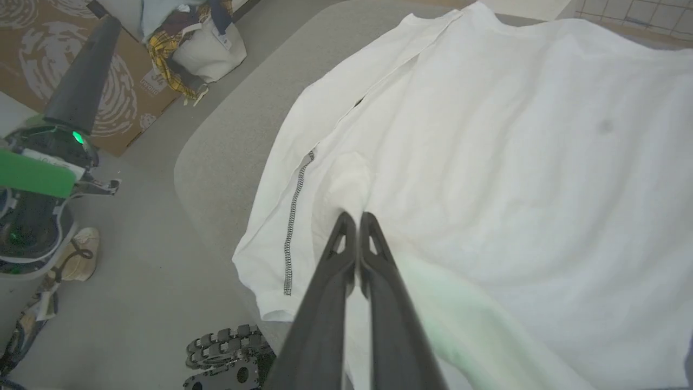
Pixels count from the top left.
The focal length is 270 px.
[INFO] the spot at pixel (428, 211) camera range: 9.4 in.
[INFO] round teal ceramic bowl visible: No.
[INFO] dist the spot at pixel (446, 244) to the spot at pixel (513, 112): 5.8 in.
[INFO] garment pixel: (488, 135)
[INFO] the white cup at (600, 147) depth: No white cup in view.
